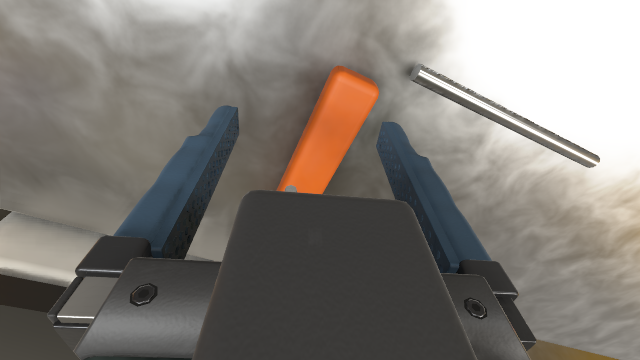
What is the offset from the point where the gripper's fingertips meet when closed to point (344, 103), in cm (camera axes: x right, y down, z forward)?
(2.6, -3.4, 7.7)

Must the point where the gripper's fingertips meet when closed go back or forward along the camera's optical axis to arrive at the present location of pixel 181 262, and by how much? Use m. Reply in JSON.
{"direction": "back", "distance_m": 0.104}

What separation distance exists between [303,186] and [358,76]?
118 millimetres

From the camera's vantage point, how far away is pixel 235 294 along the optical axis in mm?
34

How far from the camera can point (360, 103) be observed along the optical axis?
0.24 meters

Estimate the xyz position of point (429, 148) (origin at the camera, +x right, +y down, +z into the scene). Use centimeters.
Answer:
(12.1, -3.5, 31.7)

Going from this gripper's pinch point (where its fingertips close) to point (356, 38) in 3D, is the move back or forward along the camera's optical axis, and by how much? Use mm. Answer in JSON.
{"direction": "forward", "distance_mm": 84}

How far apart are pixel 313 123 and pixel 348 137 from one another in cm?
3.4

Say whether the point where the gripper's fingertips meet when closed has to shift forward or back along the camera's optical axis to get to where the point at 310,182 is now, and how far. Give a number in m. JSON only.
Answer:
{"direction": "forward", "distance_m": 0.125}

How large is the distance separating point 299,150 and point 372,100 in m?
0.08

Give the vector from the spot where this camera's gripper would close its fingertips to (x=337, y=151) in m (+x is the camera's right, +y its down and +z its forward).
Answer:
(0.022, 0.004, 0.104)

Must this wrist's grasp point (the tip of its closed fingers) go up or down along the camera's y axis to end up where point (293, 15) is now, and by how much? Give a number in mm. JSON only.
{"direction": "up", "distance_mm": 106}

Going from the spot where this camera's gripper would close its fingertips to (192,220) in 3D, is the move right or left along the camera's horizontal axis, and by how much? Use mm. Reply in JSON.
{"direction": "left", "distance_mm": 37}

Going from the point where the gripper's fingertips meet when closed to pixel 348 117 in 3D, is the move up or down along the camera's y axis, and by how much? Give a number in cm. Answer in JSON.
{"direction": "up", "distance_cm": 2.4}

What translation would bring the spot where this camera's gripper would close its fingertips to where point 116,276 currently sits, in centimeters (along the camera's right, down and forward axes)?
(-4.2, 5.3, -9.9)

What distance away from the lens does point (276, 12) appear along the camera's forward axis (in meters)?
0.24

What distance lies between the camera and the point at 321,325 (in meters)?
0.03

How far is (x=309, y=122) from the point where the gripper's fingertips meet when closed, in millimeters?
102

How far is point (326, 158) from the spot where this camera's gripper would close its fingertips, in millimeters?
109

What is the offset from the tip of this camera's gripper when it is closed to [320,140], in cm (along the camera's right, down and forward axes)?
(0.6, -0.6, 9.7)
